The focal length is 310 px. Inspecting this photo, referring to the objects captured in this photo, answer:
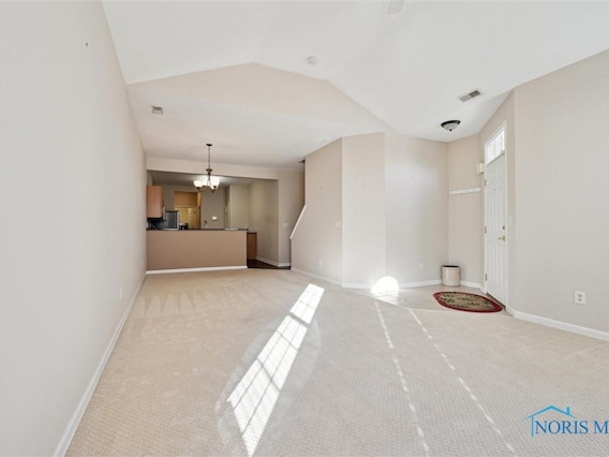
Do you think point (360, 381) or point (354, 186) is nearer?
point (360, 381)

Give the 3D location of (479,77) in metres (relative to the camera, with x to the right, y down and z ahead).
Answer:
(2.10, -1.80, 3.69)

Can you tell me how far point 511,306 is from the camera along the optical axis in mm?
3796

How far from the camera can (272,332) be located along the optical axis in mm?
3105

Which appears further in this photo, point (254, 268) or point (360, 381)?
point (254, 268)

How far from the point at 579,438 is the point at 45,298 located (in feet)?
8.62

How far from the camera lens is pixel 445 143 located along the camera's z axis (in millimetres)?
5972

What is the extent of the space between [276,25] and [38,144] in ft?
9.75

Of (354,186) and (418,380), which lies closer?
(418,380)

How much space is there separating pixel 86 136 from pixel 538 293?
4.51 metres

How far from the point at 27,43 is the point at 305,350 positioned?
2.54 m

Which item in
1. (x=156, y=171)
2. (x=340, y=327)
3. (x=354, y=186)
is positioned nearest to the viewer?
(x=340, y=327)

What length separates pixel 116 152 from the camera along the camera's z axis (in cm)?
288

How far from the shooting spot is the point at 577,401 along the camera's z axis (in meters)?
1.89

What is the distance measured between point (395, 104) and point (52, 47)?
14.0ft

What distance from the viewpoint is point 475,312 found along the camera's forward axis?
3870 millimetres

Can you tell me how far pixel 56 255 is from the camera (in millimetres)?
1370

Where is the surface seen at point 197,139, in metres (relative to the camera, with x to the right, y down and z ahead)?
(-1.95, -1.61, 5.57)

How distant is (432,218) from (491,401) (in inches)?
169

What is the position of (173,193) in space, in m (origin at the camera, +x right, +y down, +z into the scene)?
(-5.01, -1.32, 11.62)

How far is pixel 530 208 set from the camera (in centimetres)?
357

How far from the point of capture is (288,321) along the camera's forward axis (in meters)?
3.47

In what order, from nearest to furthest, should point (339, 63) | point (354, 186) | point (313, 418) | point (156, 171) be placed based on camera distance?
point (313, 418)
point (339, 63)
point (354, 186)
point (156, 171)
